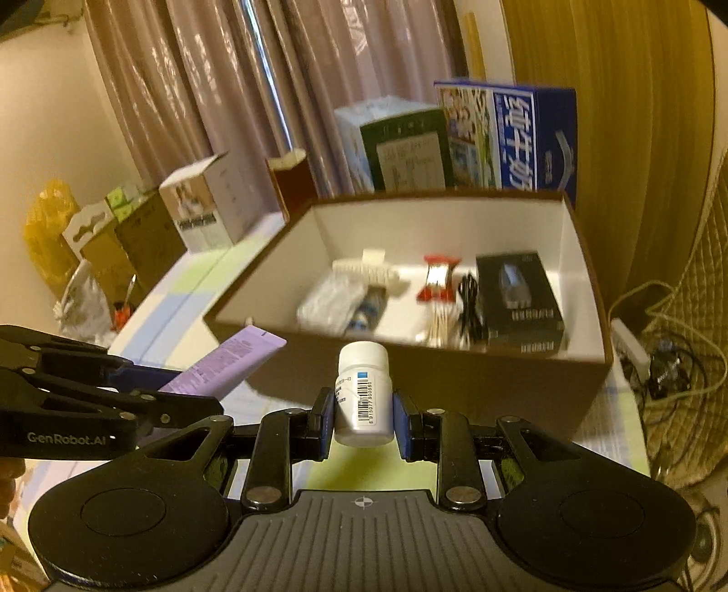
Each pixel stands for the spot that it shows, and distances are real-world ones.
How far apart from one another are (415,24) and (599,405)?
140.3 centimetres

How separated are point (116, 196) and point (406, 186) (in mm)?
1406

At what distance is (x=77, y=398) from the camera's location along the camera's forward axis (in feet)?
0.33

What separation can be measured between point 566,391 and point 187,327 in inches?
20.89

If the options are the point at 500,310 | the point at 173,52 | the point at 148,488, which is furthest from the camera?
the point at 173,52

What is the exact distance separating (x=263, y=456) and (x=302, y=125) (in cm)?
152.0

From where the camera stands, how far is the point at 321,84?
1.17 meters

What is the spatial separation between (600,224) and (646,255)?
0.18 meters

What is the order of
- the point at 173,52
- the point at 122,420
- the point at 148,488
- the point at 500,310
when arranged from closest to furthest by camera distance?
the point at 148,488 → the point at 122,420 → the point at 500,310 → the point at 173,52

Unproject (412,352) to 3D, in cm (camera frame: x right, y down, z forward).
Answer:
(3.2, 2.5, 22.2)

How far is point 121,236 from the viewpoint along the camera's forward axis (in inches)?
39.54

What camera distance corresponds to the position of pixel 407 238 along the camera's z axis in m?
0.44

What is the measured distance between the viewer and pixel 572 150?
38.5cm

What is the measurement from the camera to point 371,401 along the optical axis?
5.14 inches

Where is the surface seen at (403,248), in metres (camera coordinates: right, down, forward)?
(0.055, -0.090, 0.458)

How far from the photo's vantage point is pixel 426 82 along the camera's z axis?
3.724 feet

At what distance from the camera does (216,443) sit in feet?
0.24

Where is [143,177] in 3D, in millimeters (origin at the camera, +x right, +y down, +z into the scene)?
(-1295, -800, 1576)

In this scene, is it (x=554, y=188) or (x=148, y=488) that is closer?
(x=148, y=488)

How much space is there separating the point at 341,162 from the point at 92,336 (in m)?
1.28

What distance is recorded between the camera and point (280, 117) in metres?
1.28

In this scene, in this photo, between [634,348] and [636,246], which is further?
[636,246]

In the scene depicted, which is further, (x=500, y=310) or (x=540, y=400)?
(x=500, y=310)
